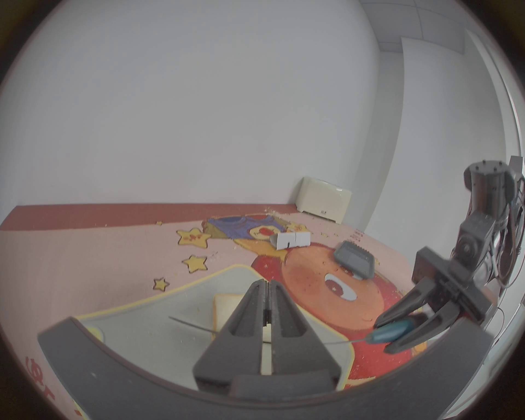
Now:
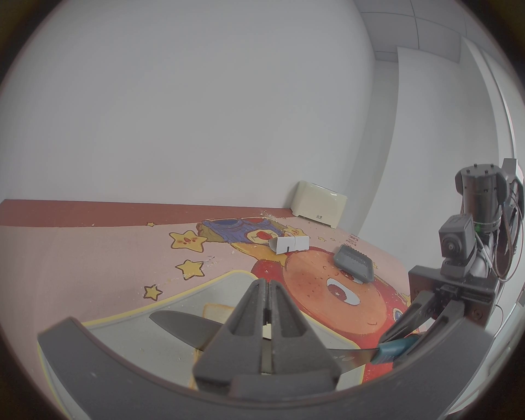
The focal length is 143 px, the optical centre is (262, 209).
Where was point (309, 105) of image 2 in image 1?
[311, 100]
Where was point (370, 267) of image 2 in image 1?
[371, 264]
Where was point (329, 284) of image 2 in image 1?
[326, 279]
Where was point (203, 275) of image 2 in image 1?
[206, 269]
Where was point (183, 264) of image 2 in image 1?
[188, 259]
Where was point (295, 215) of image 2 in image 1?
[300, 211]
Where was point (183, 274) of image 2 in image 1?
[188, 268]
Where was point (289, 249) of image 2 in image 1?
[290, 245]
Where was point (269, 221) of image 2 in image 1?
[272, 217]
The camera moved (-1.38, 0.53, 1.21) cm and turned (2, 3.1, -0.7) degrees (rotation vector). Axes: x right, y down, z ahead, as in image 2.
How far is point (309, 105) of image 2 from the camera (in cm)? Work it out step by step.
Match in image 1: (311, 100)
Lens distortion: too large to triangulate
Depth by eye ≈ 50.4 cm
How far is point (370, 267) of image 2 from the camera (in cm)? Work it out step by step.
Match in image 1: (371, 264)
Lens distortion: too large to triangulate
Depth by eye ≈ 29.9 cm
